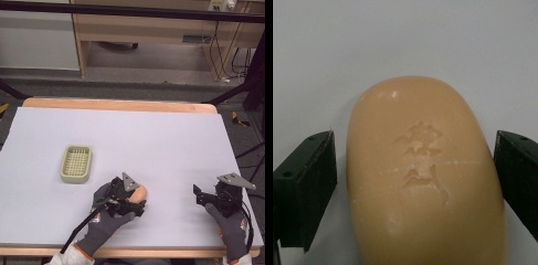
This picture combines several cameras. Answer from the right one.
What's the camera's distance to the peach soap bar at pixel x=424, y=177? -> 82 mm
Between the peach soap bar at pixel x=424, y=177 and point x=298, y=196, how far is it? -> 40 mm
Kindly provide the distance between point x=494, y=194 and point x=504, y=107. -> 66 mm
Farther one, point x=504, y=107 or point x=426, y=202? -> Point x=504, y=107
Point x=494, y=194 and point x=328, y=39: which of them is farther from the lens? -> Point x=328, y=39
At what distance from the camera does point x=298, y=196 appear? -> 63 mm
